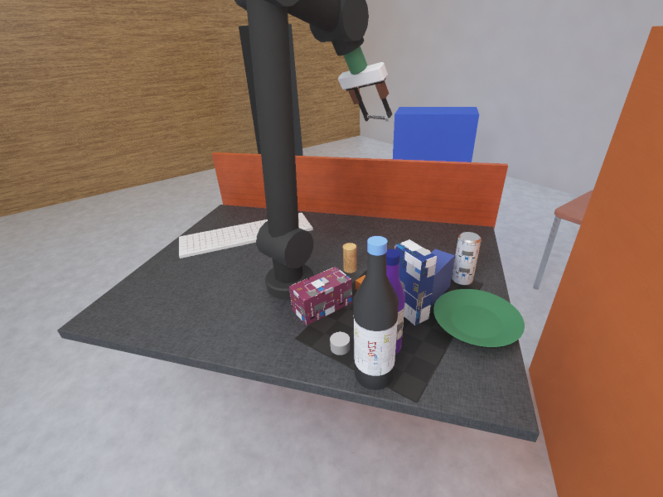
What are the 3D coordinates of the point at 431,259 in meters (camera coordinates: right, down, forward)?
(0.205, 0.023, 0.723)

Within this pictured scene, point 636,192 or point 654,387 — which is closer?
point 654,387

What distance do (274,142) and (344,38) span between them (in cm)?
32.5

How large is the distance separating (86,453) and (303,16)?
1.538m

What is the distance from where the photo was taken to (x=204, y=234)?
1189mm

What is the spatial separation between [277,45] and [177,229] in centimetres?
233.2

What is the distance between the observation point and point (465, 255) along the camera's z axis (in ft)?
2.846

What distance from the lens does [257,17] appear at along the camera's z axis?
0.629 meters

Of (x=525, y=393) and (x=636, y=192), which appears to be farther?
(x=636, y=192)

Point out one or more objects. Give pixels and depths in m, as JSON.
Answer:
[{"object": "box", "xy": [416, 280], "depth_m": 0.743}, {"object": "cylinder", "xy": [340, 343], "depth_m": 0.731}, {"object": "plate", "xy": [479, 317], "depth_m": 0.807}]

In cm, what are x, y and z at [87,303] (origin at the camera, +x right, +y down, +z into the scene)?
(-136.8, 30.9, 197.7)

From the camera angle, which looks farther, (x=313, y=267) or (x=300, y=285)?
(x=313, y=267)

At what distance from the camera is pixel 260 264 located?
3.435 ft

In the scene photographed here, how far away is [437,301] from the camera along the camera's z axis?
0.834 m

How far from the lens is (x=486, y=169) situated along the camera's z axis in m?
1.125

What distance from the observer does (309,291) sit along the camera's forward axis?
80.4cm

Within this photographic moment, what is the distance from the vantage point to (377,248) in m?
0.527

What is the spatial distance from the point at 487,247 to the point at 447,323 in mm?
398
